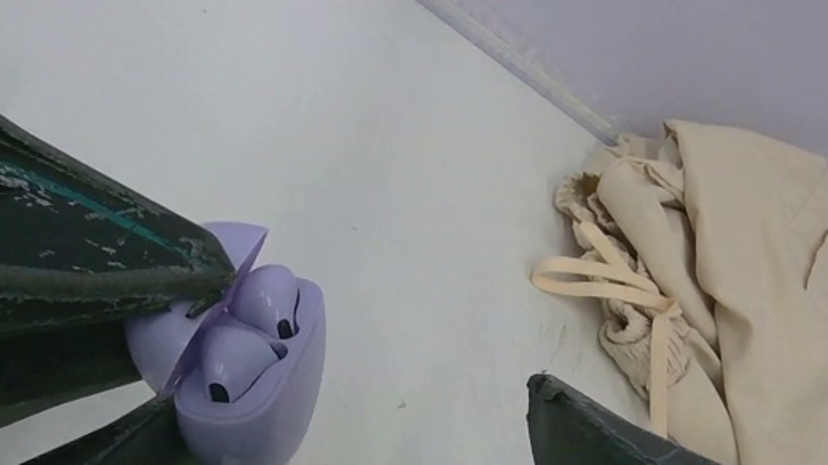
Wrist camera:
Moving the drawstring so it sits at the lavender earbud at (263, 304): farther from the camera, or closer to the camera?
Closer
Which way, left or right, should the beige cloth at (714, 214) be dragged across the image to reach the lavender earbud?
Left
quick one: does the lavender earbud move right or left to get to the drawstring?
Right
